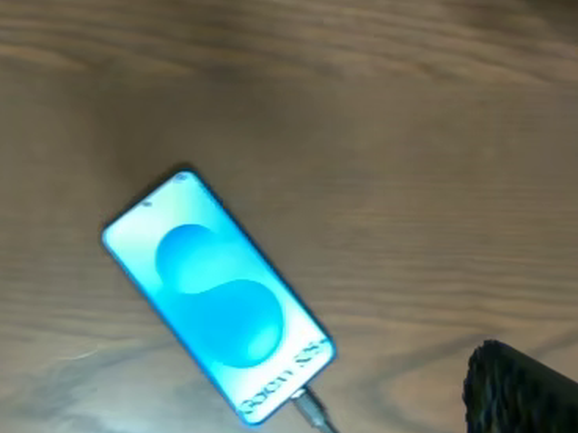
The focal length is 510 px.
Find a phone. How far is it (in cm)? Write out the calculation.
Position in the image: (248, 331)
Endpoints: (139, 197), (296, 390)
Size in the image = √((296 - 139)² + (390 - 197)²) = 249 px
Physical size ≈ 15.8 cm
Depth = focal length · physical size / size in the image = 510 · 15.8 / 249 = 32.4 cm
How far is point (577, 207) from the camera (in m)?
0.370
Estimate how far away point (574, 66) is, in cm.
39.0
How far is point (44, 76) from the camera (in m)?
0.346
